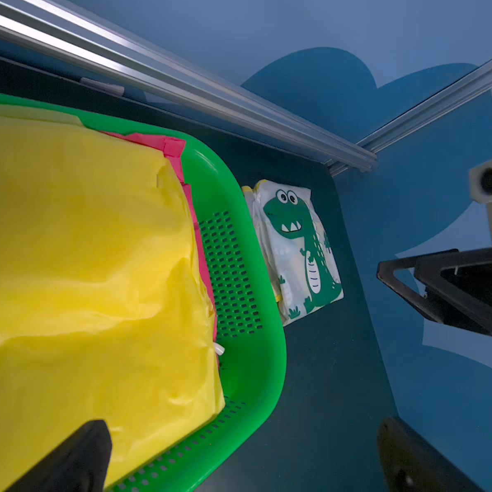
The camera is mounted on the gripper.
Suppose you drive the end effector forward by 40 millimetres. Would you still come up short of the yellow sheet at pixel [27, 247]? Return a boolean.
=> true
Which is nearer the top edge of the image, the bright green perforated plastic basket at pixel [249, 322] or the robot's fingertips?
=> The bright green perforated plastic basket at pixel [249, 322] is nearer the top of the image than the robot's fingertips.
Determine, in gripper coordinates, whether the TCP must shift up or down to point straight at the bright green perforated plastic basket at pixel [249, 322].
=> It's down in the gripper's frame.
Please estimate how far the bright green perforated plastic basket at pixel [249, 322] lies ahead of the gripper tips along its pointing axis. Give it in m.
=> Something like 0.173 metres.
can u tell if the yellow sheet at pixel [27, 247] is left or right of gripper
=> Left, no doubt.
